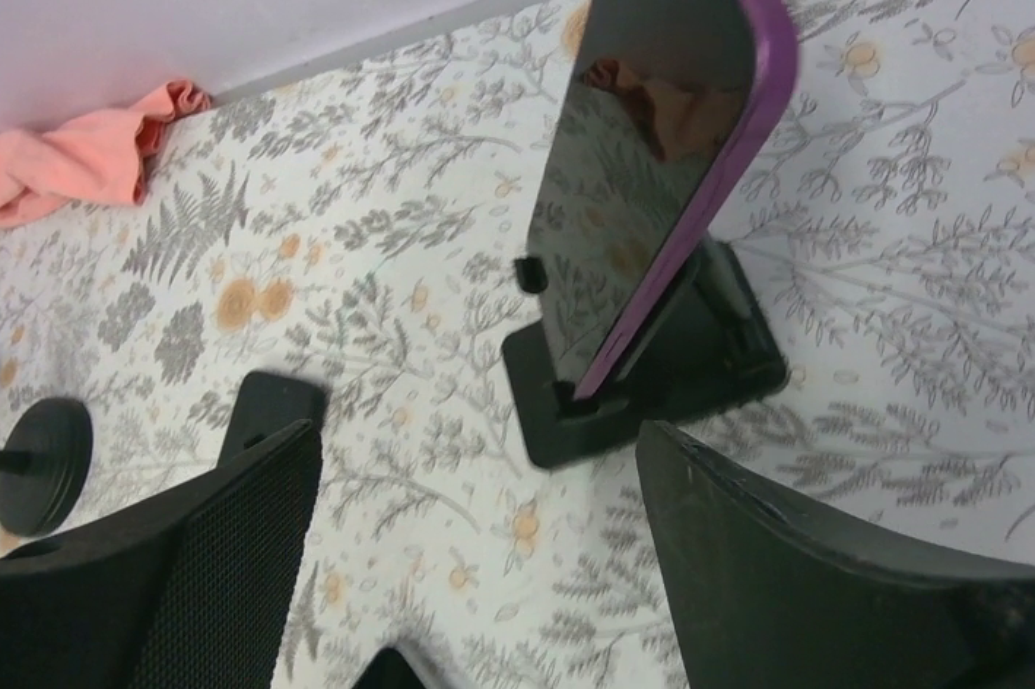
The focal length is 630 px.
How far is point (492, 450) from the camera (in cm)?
30.5
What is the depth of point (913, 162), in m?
0.24
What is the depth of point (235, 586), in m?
0.10
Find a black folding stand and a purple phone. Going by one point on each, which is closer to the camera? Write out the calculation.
Black folding stand: pixel (707, 364), depth ≈ 25.8 cm
Purple phone: pixel (629, 203), depth ≈ 15.0 cm
Compare the depths: 15.0 < 25.8
Closer: purple phone
